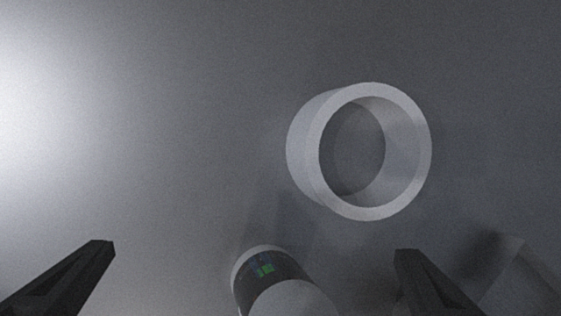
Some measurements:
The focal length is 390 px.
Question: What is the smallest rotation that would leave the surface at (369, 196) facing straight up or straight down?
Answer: 90°

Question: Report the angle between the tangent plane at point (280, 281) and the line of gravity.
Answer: 1°

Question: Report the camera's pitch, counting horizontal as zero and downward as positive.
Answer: 75°

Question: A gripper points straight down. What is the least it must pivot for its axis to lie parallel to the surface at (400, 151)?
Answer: 0°

